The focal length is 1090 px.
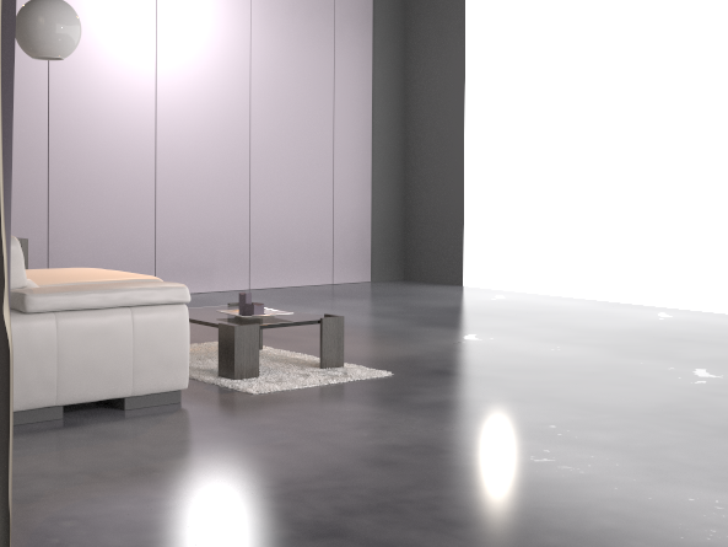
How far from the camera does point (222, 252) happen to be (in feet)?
32.7

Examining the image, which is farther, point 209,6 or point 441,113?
point 441,113

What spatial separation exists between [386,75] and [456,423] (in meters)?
7.09

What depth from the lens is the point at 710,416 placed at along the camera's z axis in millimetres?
4769

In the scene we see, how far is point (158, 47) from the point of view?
9.37 meters

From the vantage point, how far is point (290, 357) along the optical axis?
614 centimetres

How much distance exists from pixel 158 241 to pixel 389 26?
346cm

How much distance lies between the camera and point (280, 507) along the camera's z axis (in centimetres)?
335

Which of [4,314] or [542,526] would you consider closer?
[4,314]

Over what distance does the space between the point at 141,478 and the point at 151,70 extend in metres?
6.30

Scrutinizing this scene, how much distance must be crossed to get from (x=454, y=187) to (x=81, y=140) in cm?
377

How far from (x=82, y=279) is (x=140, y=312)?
1932 millimetres

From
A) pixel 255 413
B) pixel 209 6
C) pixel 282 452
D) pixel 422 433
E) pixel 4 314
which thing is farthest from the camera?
pixel 209 6

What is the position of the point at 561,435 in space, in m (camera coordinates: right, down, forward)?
(0.77, 0.63, 4.36)

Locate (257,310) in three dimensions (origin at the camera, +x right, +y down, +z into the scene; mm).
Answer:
(-568, 194, 5778)

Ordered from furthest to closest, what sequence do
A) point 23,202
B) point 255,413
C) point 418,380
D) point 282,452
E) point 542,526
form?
point 23,202 > point 418,380 > point 255,413 > point 282,452 > point 542,526

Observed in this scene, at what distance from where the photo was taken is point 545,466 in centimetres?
388

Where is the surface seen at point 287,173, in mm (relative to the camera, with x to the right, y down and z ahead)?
(-730, -955, 10369)

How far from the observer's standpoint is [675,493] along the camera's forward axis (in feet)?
11.7

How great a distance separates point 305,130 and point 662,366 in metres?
5.28

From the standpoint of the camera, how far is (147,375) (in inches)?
186

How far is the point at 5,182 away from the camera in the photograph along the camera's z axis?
2.70 metres

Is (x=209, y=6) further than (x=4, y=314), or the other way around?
(x=209, y=6)
